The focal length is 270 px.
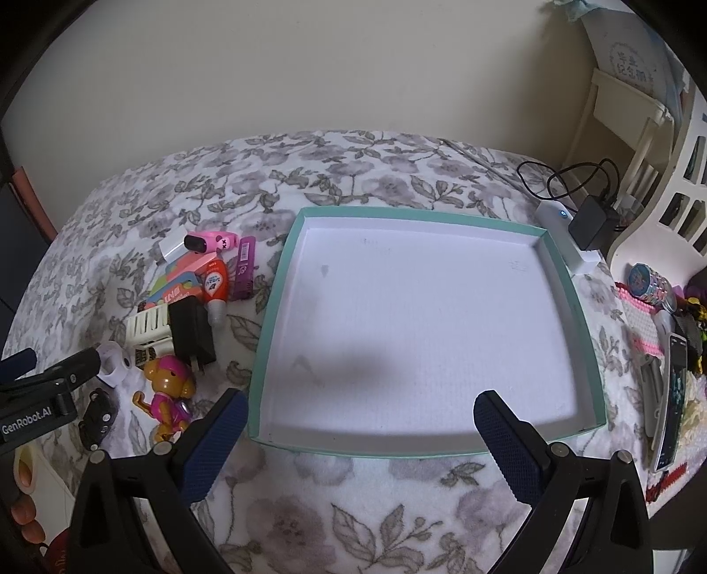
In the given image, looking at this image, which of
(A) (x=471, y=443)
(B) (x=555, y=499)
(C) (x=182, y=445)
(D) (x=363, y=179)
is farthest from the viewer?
(D) (x=363, y=179)

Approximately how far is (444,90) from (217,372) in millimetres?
592

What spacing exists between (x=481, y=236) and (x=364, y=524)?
12.12 inches

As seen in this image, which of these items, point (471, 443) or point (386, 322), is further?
point (386, 322)

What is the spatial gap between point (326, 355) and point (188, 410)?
13.2cm

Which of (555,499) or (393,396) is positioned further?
(393,396)

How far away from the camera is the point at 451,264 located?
0.27m

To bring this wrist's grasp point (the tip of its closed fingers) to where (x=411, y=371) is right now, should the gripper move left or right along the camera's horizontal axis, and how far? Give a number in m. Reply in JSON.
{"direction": "right", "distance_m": 0.041}

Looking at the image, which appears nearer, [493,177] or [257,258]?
[257,258]

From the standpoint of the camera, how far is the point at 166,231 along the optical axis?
1.051ft

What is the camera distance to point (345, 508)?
0.16m

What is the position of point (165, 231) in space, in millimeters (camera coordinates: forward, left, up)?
(320, 290, 120)

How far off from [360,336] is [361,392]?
1.91 inches

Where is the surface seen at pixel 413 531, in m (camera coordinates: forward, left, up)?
(0.148, -0.041, -0.162)

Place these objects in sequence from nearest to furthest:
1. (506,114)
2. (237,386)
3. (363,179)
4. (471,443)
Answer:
(471,443) → (237,386) → (363,179) → (506,114)

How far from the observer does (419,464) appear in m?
0.18

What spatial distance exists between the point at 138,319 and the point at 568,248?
490 millimetres

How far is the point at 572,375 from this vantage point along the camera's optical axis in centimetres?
20.1

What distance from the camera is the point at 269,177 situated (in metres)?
0.37

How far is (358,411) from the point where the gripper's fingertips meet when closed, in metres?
0.08

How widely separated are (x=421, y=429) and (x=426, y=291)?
0.13 meters

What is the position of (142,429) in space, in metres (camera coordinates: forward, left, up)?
(0.181, 0.207, -0.113)

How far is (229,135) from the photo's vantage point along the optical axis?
480 mm

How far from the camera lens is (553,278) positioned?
0.25 m

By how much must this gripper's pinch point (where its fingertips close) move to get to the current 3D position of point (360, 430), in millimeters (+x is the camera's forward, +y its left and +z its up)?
(60, 0, -53)

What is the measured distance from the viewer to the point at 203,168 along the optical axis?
41.3 cm

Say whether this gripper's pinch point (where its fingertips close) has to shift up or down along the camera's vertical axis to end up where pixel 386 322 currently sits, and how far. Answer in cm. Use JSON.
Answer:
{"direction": "up", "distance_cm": 2.7}
